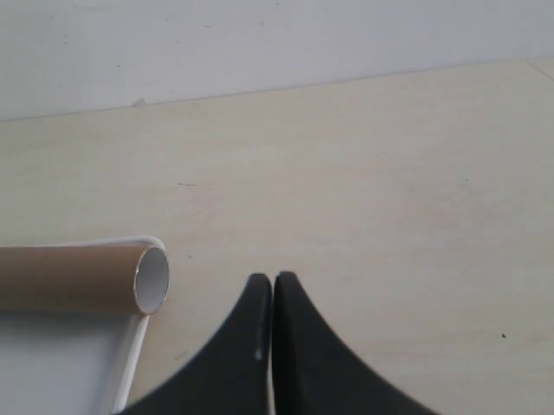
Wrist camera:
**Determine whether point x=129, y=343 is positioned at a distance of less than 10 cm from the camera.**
nope

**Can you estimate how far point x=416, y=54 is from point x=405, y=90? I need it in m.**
0.065 m

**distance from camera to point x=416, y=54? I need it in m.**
0.625 m

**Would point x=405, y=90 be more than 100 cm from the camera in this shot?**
nope

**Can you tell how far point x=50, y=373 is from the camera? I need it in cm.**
30.4 cm

